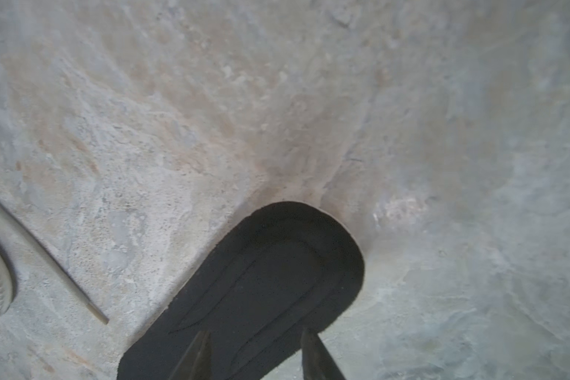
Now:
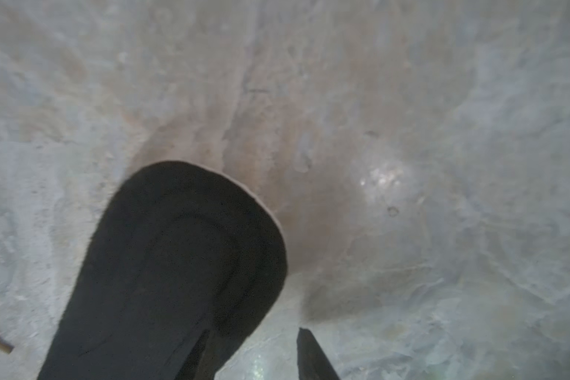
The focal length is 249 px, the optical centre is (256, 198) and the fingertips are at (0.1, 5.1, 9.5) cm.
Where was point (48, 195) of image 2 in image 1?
[179, 208]
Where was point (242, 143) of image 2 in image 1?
[337, 192]
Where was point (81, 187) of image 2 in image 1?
[207, 206]
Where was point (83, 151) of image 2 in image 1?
[217, 181]
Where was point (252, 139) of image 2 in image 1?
[345, 190]
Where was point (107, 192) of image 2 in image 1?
[226, 212]
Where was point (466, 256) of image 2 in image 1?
[495, 294]
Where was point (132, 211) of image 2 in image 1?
[252, 230]
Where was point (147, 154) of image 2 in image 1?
[265, 190]
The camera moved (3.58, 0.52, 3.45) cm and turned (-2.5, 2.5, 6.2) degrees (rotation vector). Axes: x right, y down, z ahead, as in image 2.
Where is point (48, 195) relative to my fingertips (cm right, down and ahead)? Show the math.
Same point in image 1: (179, 208)
Lens distortion: small
Corrected for the turn = (179, 208) rotated by (2.5, -2.5, -6.2) degrees = (168, 206)
Shift in x = 168 - 48 = 120 px
Pixels from centre = 168 - 256 = -88 px
Depth = (focal length · move right - pixels from centre · move ahead) / shift = (249 · 3.58 - (-88) · 3.45) / 120 = (891.42 - (-303.6)) / 120 = 1195.02 / 120 = 10.0 cm
Right of the camera = (x - centre x) · depth / focal length = (48 - 256) · 10.0 / 249 = -8.4 cm
Down from the camera = (y - centre y) · depth / focal length = (195 - 198) · 10.0 / 249 = -0.1 cm
Offset = (right, down, depth) - fingertips = (-8.4, -0.1, 10.0) - (0.1, 5.1, 9.5) = (-8.5, -5.2, 0.5) cm
Would closing now pinch that exact spot? no
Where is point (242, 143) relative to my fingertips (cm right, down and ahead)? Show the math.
Same point in image 1: (337, 192)
Lens distortion: small
Corrected for the turn = (337, 192) rotated by (2.5, -2.5, -6.2) degrees = (324, 173)
Shift in x = 324 - 242 = 82 px
Pixels from centre = 324 - 256 = 68 px
Depth = (focal length · move right - pixels from centre · move ahead) / shift = (249 · 3.58 - 68 · 3.45) / 82 = (891.42 - 234.6) / 82 = 656.82 / 82 = 8.0 cm
Right of the camera = (x - centre x) · depth / focal length = (242 - 256) · 8.0 / 249 = -0.4 cm
Down from the camera = (y - centre y) · depth / focal length = (143 - 198) · 8.0 / 249 = -1.8 cm
Offset = (right, down, depth) - fingertips = (-0.4, -1.8, 8.0) - (0.1, 5.1, 9.5) = (-0.5, -6.9, -1.5) cm
Would closing now pinch that exact spot? no
